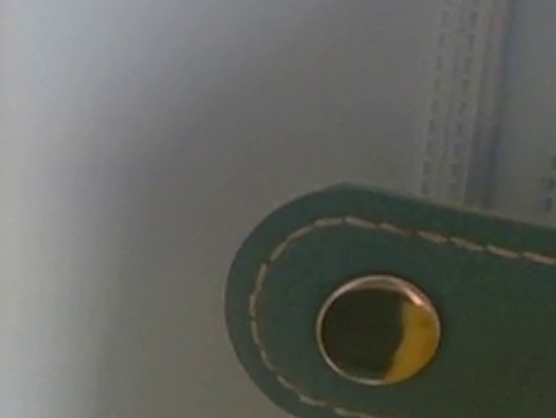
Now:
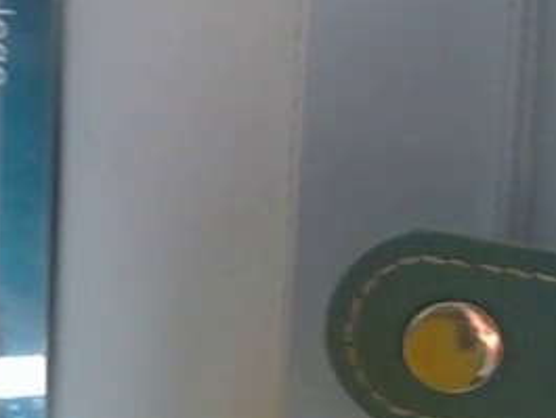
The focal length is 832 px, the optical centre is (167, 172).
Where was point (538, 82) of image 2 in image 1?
[511, 0]
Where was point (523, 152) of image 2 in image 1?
[487, 87]
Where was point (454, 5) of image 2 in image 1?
out of view
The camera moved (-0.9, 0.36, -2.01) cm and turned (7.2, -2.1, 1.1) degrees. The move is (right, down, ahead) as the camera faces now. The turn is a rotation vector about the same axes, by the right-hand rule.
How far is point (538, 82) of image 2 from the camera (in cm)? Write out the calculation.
Same point in image 1: (511, 0)
Lens distortion: small
With the camera's turn undone = (511, 0) rotated by (-7.2, 2.1, -1.1) degrees = (538, 98)
Disparity in y = 98 - 82 = 16 px
Pixels from centre = 98 - 172 = -74 px
Depth = (focal length * move down - pixels from centre * move ahead) / disparity = (832 * 0.36 - (-74) * (-2.01)) / 16 = (299.52 - 148.74) / 16 = 150.78 / 16 = 9.4 cm
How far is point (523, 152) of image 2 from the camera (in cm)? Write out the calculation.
Same point in image 1: (487, 87)
Lens distortion: small
With the camera's turn undone = (487, 87) rotated by (-7.2, 2.1, -1.1) degrees = (520, 185)
Disparity in y = 185 - 152 = 33 px
Pixels from centre = 185 - 172 = 13 px
Depth = (focal length * move down - pixels from centre * move ahead) / disparity = (832 * 0.36 - 13 * (-2.01)) / 33 = (299.52 - (-26.13)) / 33 = 325.65 / 33 = 9.9 cm
